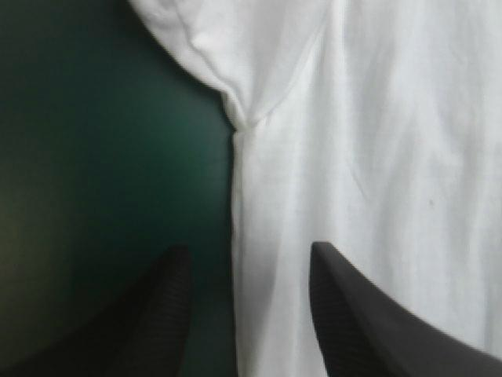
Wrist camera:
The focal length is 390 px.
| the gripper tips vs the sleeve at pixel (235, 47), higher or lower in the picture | lower |
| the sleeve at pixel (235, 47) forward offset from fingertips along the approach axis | 2 inches |
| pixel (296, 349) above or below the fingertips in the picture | below |
